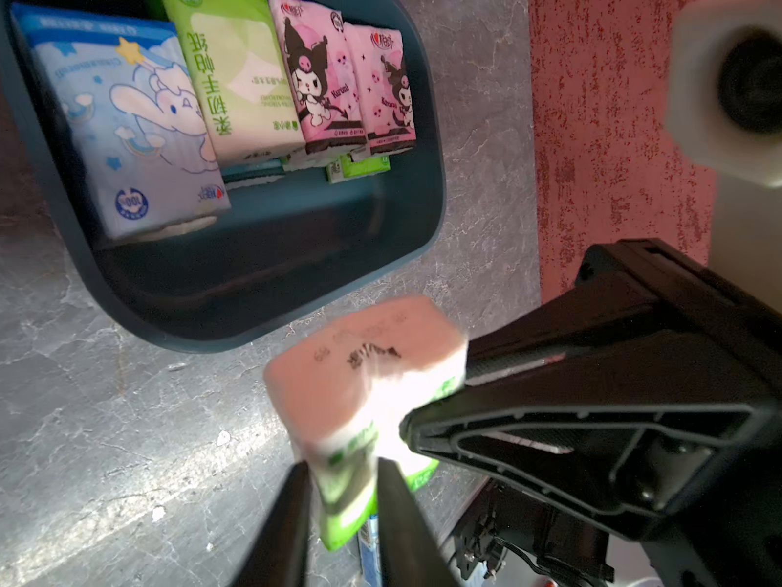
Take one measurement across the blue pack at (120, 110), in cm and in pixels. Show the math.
True span ≈ 4.9 cm
Edge pixels: (71, 131), (189, 81)
Span in pixels = √((189 - 71)² + (131 - 81)²) = 128 px
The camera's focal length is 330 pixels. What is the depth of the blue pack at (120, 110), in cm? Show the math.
Depth = focal length · true span / span in pixels = 330 · 4.9 / 128 = 12.6 cm
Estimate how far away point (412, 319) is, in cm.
9.4
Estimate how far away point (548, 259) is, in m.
0.647
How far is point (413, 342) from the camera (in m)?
0.089
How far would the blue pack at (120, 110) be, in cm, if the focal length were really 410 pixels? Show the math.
Depth = focal length · true span / span in pixels = 410 · 4.9 / 128 = 15.7 cm
